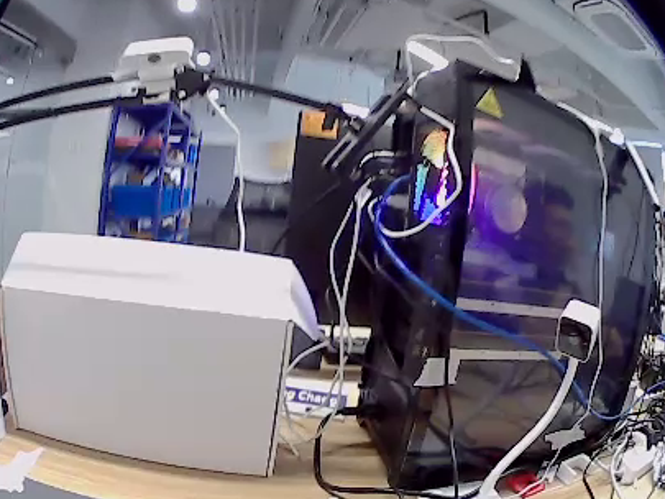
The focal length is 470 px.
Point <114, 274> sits 447 mm from the camera.
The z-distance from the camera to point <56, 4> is 2612 mm.
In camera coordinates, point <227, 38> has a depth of 4799 mm.
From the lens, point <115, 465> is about 428 mm away.
